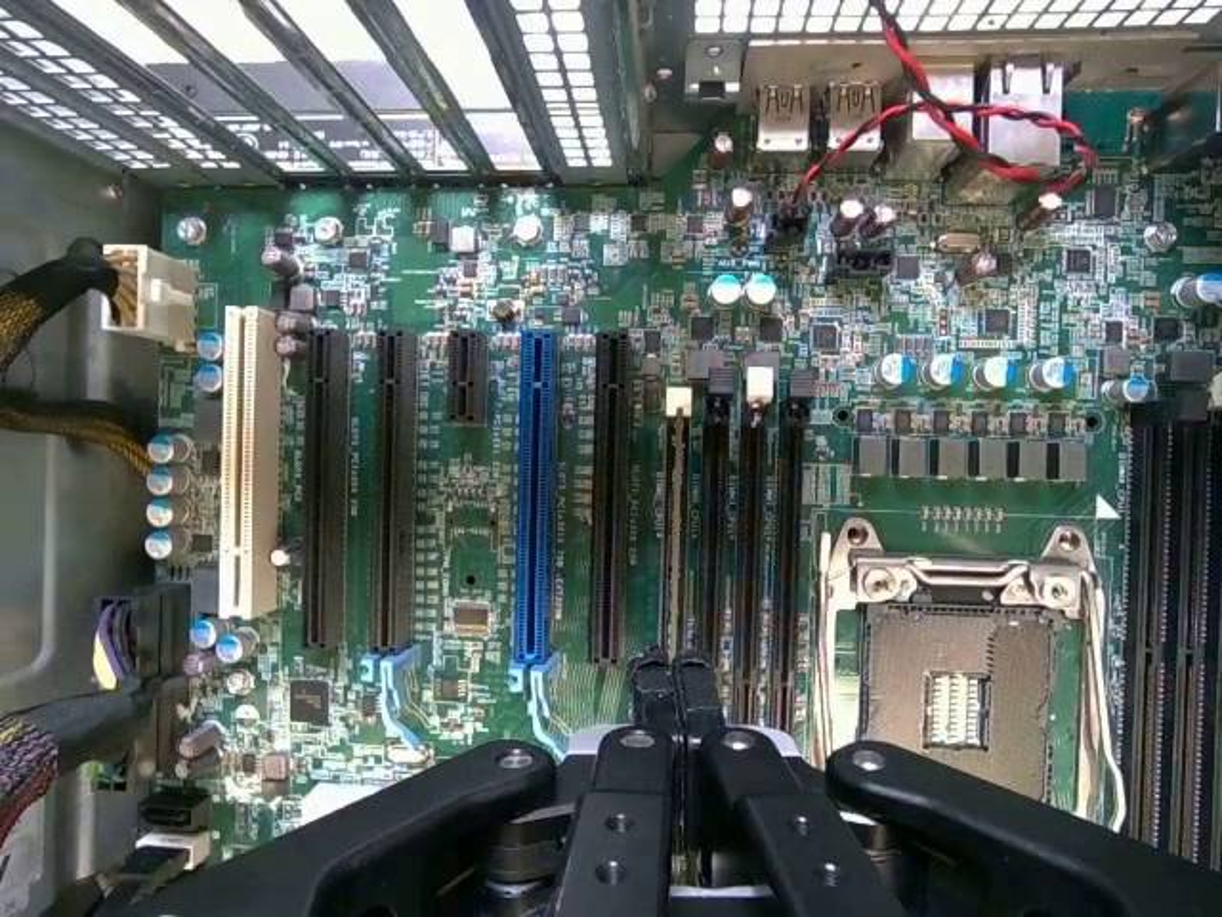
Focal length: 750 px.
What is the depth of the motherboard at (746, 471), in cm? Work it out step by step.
True span ≈ 27.0 cm
Edge pixels: (160, 494), (1129, 457)
Span in the image = √((1129 − 160)² + (494 − 457)²) = 970 px
Distance = focal length × true span ÷ span in the image = 750 × 27.0 ÷ 970 = 20.9 cm
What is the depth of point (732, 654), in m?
0.207
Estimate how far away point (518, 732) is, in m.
0.214
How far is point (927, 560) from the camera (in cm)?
20.1
